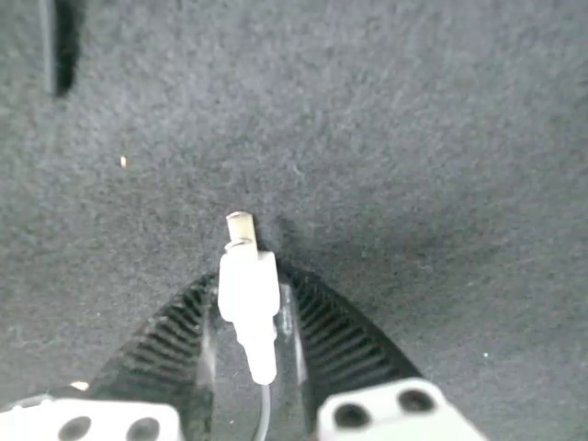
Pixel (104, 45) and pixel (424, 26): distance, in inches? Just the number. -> 3
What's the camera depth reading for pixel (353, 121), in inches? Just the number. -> 5
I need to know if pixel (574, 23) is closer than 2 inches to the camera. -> no
